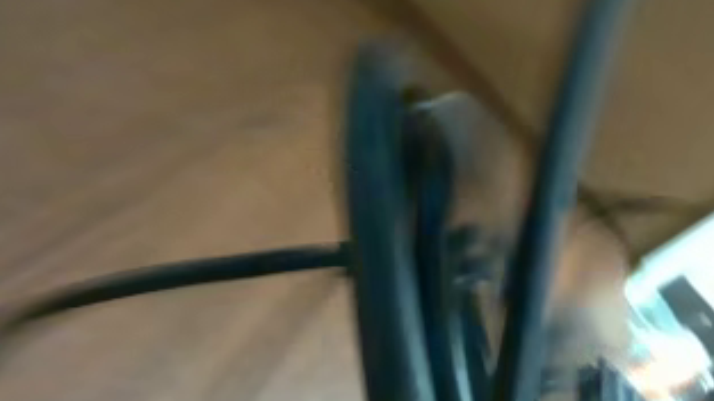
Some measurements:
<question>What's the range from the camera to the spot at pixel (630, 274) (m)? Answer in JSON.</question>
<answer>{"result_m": 0.829}</answer>
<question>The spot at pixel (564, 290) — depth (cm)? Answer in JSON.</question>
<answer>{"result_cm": 66.9}</answer>
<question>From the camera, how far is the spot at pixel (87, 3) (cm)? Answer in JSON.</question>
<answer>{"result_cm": 46.1}</answer>
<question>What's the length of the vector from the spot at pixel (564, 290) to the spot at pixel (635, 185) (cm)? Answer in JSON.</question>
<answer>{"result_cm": 26.8}</answer>
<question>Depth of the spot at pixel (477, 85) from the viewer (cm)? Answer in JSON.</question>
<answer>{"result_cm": 84.7}</answer>
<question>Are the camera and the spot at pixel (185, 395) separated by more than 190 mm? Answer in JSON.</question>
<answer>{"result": true}</answer>
